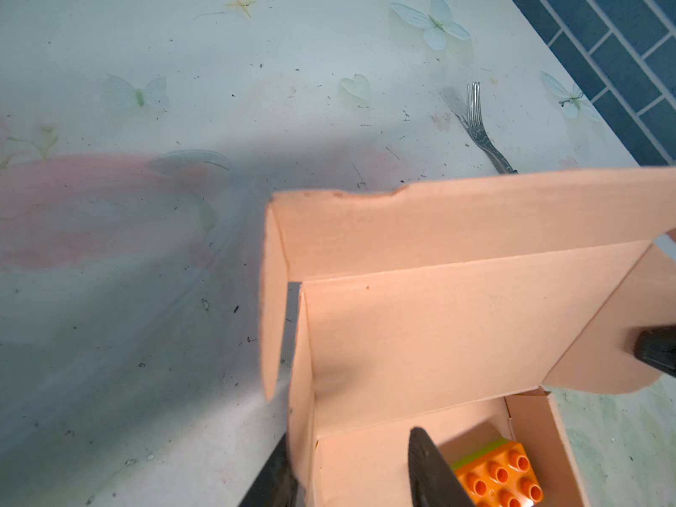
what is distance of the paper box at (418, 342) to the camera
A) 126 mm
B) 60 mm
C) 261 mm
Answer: A)
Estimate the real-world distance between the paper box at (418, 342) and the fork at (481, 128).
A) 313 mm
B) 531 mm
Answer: A)
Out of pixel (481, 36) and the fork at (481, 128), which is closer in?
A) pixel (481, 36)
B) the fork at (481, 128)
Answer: B)
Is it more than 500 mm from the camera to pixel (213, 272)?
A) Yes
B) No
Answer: B)
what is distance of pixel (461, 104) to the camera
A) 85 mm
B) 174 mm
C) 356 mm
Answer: C)
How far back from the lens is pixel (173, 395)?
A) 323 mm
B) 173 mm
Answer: B)
